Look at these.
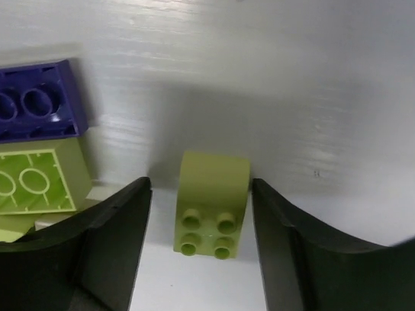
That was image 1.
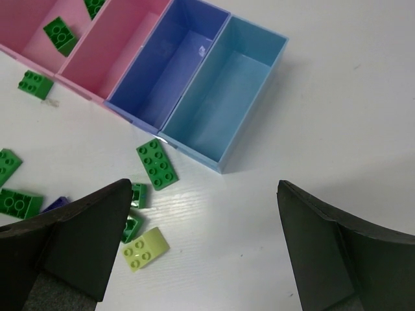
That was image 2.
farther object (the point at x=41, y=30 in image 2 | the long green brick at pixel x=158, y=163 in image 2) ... The point at x=41, y=30 in image 2.
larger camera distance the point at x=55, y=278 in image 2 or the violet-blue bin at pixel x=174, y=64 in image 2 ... The violet-blue bin at pixel x=174, y=64 in image 2.
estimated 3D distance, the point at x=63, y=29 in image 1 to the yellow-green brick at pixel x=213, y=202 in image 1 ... 95 millimetres.
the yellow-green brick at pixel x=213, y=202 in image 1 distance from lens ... 131 millimetres.
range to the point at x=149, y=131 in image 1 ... 138 millimetres.
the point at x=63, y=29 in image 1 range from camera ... 119 millimetres.
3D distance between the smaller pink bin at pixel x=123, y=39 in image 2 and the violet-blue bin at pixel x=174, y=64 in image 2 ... 84 millimetres.
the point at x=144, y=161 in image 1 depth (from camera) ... 146 millimetres.
